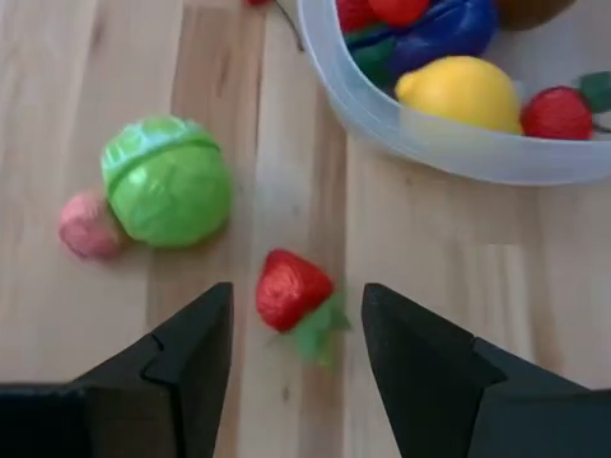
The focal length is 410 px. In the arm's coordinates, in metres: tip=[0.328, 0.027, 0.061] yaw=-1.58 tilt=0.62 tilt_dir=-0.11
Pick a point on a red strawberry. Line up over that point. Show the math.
Red strawberry: pixel (292, 291)
Where the gripper would land: (288, 316)
Error right in the image ≈ 0.001 m
Error up in the image ≈ 0.009 m
Image right, in the arm's axes = (cos(yaw), sin(yaw)) = (cos(-1.58), sin(-1.58)) = (-0.009, -1.000)
Image up, in the arm's axes = (-sin(yaw), cos(yaw)) = (1.000, -0.009)
Move = error right * image right + error up * image up = 0.001 * (-0.009, -1.000) + 0.009 * (1.000, -0.009) = (0.009, -0.001) m
Target = tip + move = (0.328, 0.027) + (0.009, -0.001) = (0.337, 0.026) m
Distance to move = sqrt(0.009^2 + (-0.001)^2) = 0.009 m
Lined up before the move (within 0.02 m)? 0.009 < 0.02, so yes
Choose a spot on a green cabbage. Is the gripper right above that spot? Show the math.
Green cabbage: pixel (167, 181)
Where the gripper would land: (288, 316)
Error right in the image ≈ -0.044 m
Error up in the image ≈ 0.046 m
Image right, in the arm's axes = (cos(yaw), sin(yaw)) = (cos(-1.58), sin(-1.58)) = (-0.009, -1.000)
Image up, in the arm's axes = (-sin(yaw), cos(yaw)) = (1.000, -0.009)
Move = error right * image right + error up * image up = -0.044 * (-0.009, -1.000) + 0.046 * (1.000, -0.009) = (0.046, 0.044) m
Target = tip + move = (0.328, 0.027) + (0.046, 0.044) = (0.374, 0.071) m
Distance to move = sqrt(0.046^2 + 0.044^2) = 0.064 m
Lined up (within 0.02 m)? 0.064 >= 0.02, so no
